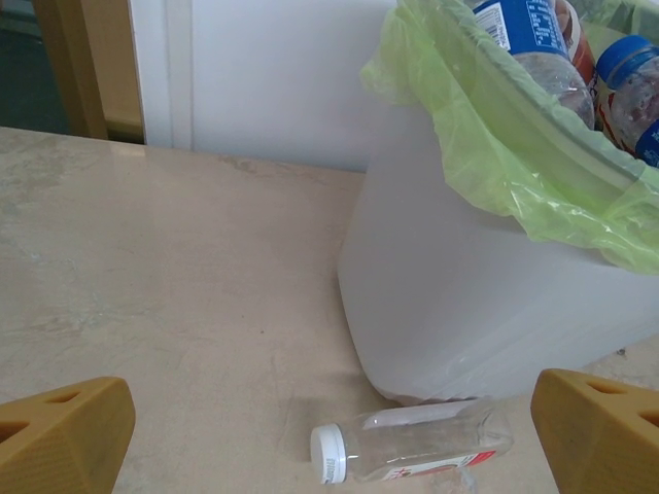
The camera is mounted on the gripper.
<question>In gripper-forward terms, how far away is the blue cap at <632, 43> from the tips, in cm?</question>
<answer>20.8 cm.</answer>
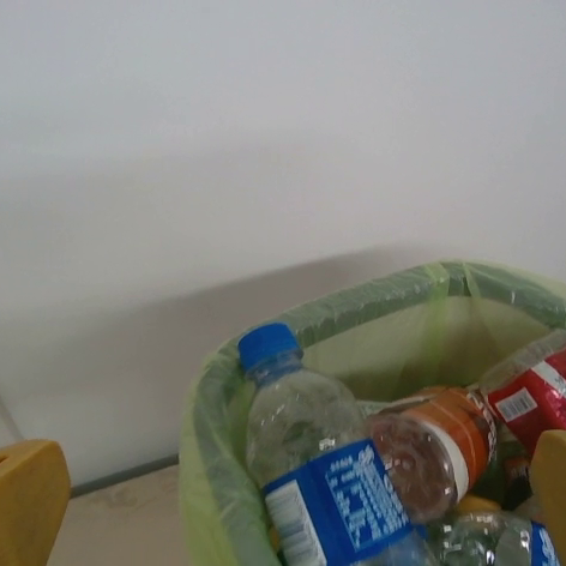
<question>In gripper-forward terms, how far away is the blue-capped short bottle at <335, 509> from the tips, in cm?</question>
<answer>6.0 cm.</answer>
